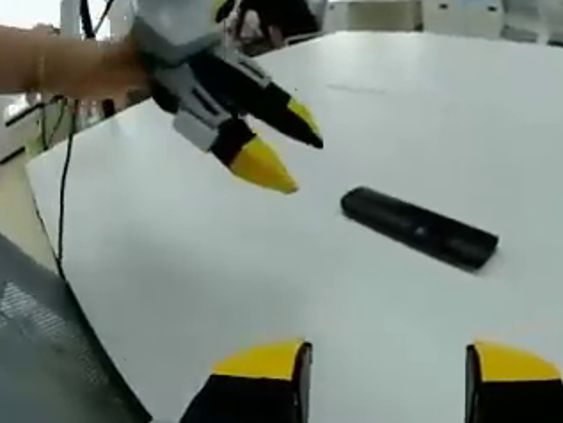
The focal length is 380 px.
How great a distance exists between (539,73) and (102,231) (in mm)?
822

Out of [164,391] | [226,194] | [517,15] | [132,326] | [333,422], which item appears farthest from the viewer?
[517,15]

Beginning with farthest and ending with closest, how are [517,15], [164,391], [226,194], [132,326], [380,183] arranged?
[517,15] → [226,194] → [380,183] → [132,326] → [164,391]

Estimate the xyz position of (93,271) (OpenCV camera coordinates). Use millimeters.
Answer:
(-205, 68, 365)

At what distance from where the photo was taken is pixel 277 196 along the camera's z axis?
409 millimetres

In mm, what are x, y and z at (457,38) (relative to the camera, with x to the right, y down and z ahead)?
(512, -523, 949)

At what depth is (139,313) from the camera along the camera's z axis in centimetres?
30.3

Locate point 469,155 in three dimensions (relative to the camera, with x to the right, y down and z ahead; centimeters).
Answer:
(21.9, -6.3, 39.5)

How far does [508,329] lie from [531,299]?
0.110ft

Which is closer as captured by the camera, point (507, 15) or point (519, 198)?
point (519, 198)

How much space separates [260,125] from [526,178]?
40.7 centimetres

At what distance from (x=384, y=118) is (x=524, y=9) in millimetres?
1885

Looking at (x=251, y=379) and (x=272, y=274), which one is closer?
(x=251, y=379)

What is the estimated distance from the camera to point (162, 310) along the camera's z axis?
301mm

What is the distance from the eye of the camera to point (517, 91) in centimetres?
52.8

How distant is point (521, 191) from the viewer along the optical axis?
0.317 metres

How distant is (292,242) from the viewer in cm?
34.0

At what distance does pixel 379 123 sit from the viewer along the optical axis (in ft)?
1.697

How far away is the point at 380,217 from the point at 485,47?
2.650 ft

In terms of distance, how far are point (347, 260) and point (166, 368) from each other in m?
0.170

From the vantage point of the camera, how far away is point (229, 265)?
333 millimetres

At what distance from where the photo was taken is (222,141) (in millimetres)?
260

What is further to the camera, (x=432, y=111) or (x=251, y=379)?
(x=432, y=111)
